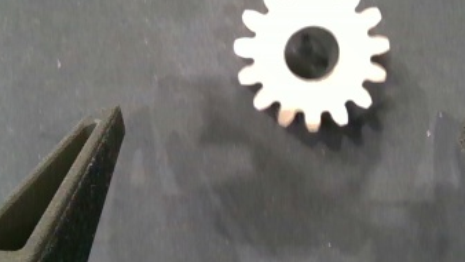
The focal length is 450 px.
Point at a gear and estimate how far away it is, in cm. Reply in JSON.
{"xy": [301, 11], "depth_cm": 12.2}
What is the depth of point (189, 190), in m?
0.152
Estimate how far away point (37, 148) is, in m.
0.149
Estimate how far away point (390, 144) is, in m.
0.149
